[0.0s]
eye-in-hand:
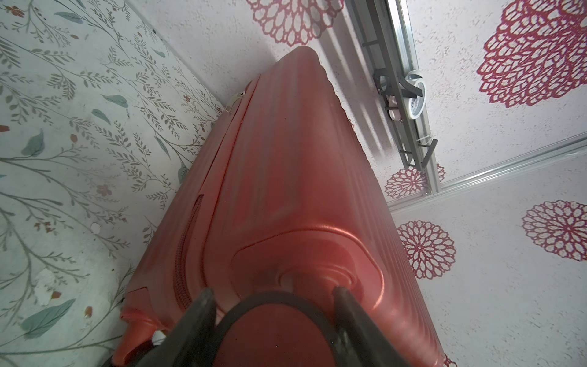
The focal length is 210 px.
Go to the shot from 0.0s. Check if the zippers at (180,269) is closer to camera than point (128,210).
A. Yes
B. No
A.
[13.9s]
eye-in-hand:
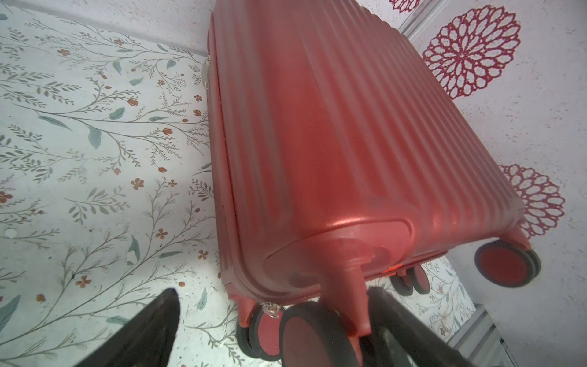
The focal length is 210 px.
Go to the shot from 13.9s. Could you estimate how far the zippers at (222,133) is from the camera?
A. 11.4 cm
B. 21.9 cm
B.
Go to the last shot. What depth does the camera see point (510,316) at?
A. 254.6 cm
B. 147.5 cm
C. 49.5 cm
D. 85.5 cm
C.
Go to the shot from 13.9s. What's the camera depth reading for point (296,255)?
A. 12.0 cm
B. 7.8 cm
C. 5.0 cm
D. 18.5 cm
A.
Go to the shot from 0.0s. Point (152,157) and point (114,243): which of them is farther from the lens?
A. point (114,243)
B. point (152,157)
B.
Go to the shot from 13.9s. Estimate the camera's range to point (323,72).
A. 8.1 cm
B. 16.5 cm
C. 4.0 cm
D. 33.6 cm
B.
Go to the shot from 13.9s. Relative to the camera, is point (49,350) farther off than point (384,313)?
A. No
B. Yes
B.
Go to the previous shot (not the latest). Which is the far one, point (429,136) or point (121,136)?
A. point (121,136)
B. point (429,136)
B.
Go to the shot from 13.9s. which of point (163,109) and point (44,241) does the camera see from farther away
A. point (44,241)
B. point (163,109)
B.
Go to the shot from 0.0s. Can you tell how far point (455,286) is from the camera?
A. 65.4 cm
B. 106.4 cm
A.
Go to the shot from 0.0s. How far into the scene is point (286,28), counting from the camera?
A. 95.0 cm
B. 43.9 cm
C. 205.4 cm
B.
